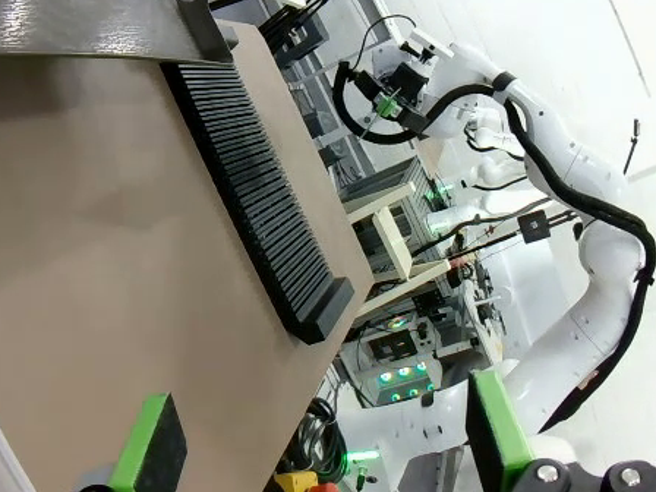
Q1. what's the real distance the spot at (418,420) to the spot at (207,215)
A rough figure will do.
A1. About 0.54 metres.

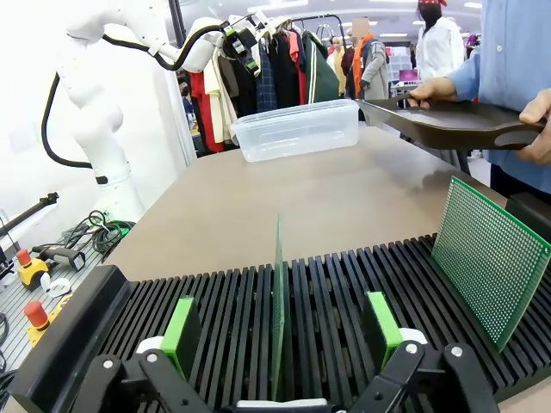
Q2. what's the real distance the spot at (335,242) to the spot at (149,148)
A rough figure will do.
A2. About 1.83 metres.

